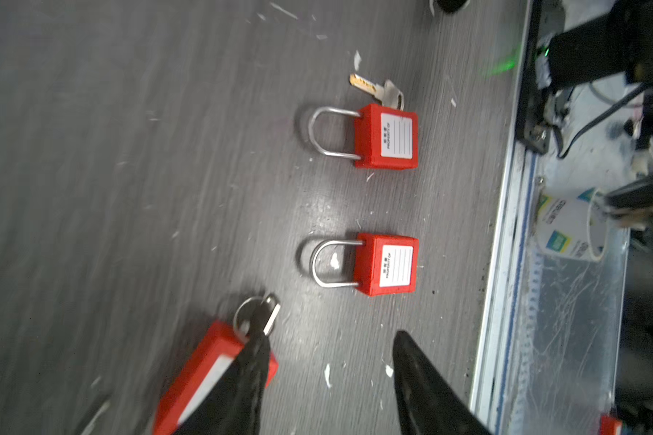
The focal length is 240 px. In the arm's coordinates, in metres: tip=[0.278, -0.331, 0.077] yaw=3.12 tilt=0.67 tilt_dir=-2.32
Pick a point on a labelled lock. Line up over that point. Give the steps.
Labelled lock: pixel (384, 125)
Where the gripper would land: (278, 297)
Offset right in the picture ≈ 0.067 m
Offset up in the picture ≈ 0.103 m
Picture right, in the arm's axes = (cos(yaw), sin(yaw)) = (cos(3.12), sin(3.12)) = (-1.000, 0.022)
Picture up, in the arm's axes = (-sin(yaw), cos(yaw)) = (-0.022, -1.000)
Move = offset right × picture right + offset up × picture up = 0.067 × (-1.000, 0.022) + 0.103 × (-0.022, -1.000) = (-0.069, -0.102) m
New position = tip + move = (0.278, -0.331) + (-0.069, -0.102) = (0.209, -0.433) m
Length of the move = √((-0.069)² + (-0.102)²) = 0.123 m
Lined up before moving (within 0.02 m)? 0.123 ≥ 0.02, so no
